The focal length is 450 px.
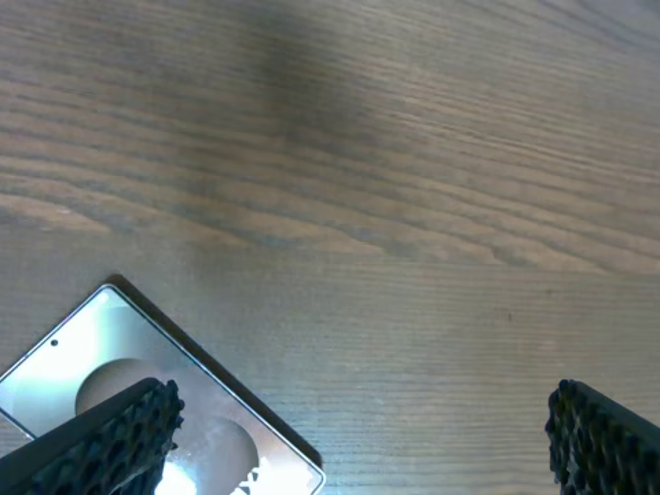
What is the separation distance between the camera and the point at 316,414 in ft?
0.874

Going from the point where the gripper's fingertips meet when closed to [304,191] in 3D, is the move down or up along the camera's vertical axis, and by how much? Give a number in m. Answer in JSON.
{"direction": "up", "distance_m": 0.068}

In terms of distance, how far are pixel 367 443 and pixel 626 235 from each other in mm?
255

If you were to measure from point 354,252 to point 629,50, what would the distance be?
0.303 metres

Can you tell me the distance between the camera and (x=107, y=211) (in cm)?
25.5

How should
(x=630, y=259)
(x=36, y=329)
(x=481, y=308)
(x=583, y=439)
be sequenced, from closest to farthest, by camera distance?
(x=583, y=439), (x=36, y=329), (x=481, y=308), (x=630, y=259)

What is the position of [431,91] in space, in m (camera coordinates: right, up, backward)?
(0.072, 0.110, -0.310)

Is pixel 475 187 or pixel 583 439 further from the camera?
pixel 475 187

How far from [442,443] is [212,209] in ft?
0.670

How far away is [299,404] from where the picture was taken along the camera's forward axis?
0.869 feet

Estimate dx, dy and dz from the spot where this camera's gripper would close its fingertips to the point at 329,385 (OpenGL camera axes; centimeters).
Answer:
(-0.7, -4.9, -17.5)

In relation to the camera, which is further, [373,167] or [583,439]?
[373,167]

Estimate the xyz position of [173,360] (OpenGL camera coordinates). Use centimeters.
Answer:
(-8.2, -6.0, -24.3)

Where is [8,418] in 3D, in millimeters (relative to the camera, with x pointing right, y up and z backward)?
(-153, -82, -225)

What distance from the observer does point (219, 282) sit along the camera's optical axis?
26.3cm

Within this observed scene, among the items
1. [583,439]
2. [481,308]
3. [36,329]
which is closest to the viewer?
[583,439]

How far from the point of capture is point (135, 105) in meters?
0.265

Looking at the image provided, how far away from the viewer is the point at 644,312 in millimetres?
329

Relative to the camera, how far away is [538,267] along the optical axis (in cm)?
31.2

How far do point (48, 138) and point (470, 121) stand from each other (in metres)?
0.262

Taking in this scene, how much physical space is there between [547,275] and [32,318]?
1.050 ft

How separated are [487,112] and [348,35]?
11.3 centimetres

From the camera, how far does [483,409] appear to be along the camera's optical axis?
290 mm

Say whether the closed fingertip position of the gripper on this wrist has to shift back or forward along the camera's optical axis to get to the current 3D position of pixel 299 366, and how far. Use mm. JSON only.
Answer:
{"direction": "forward", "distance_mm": 172}

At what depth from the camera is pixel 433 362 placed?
286 mm

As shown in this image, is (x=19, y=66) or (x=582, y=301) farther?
(x=582, y=301)

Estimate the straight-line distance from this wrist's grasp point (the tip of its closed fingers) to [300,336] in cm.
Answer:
17.7
